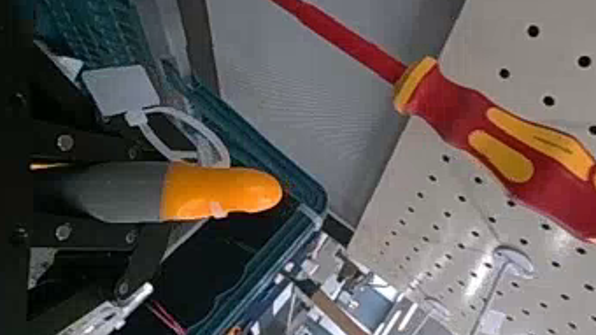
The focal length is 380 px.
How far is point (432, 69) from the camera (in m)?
0.150
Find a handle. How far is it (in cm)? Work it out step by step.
Pixel: (544, 165)
Opposite edges: (499, 178), (534, 122)
Apparent size = sqrt((534 - 499)**2 + (178 - 122)**2) = 66 px
Physical size ~ 2.4 cm
Depth = focal length * physical size / apparent size = 380 * 2.4 / 66 = 13.8 cm
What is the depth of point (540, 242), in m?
0.288
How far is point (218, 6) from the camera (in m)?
0.390
